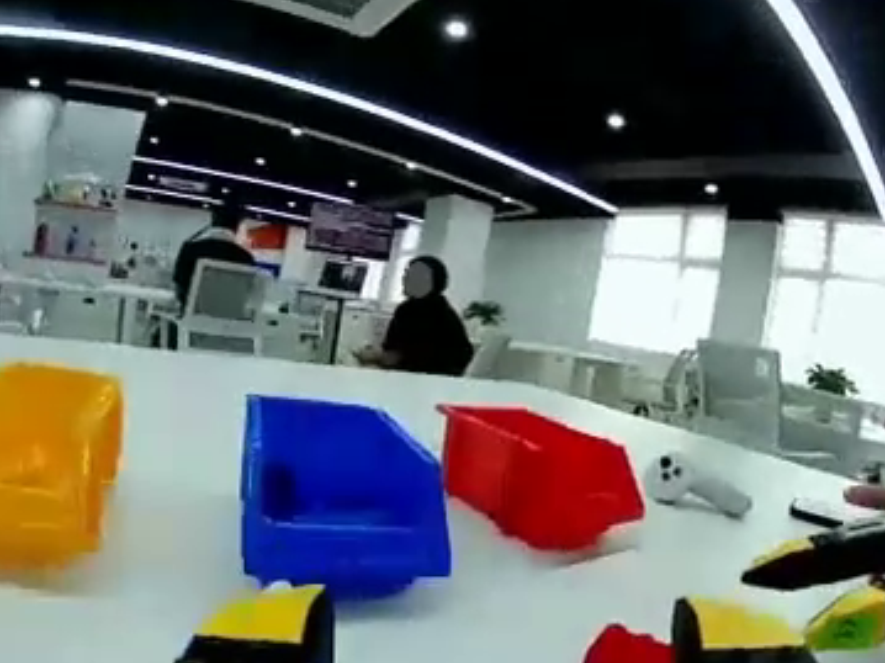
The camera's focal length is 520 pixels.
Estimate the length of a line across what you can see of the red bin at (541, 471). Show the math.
Physical size ≈ 18.3 cm
Edges: (443, 446), (637, 519)
Apparent size = √((637 - 443)² + (519 - 446)²) = 207 px
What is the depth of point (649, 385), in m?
4.518
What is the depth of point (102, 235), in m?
2.942
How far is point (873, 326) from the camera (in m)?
3.465
